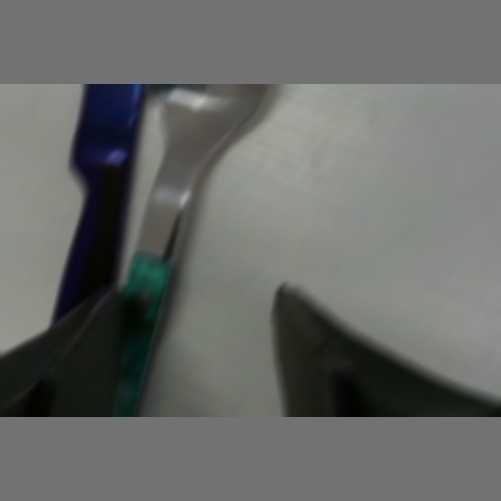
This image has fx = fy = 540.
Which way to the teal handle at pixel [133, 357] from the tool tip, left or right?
Left.
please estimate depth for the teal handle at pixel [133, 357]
0.15 meters.
